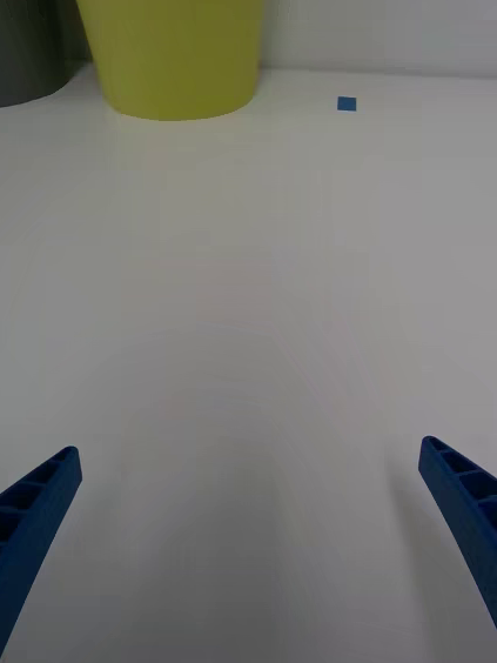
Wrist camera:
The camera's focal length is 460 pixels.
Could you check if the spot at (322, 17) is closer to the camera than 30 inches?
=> yes
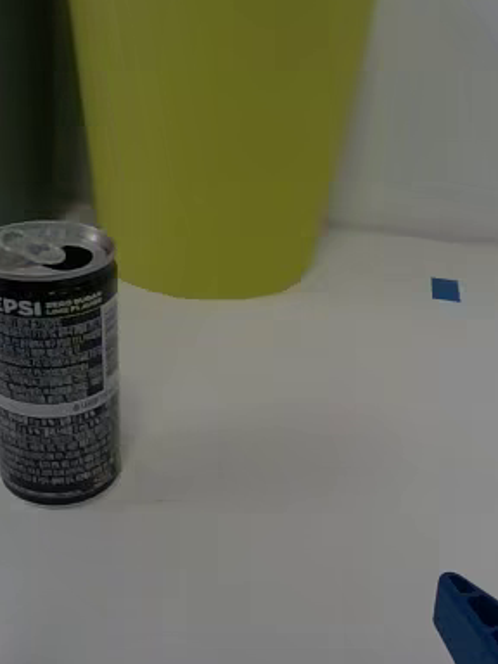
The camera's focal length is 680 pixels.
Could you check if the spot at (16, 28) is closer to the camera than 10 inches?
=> no
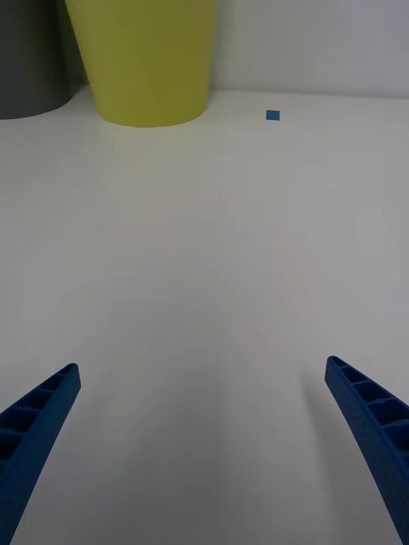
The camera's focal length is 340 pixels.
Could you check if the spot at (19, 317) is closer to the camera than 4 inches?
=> no
